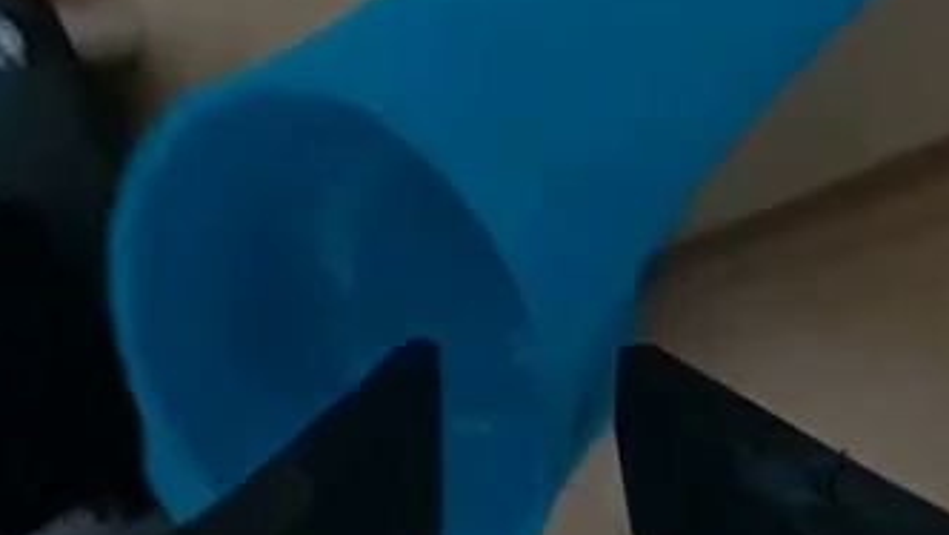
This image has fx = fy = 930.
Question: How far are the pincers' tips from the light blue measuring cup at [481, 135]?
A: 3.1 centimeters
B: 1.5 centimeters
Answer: A

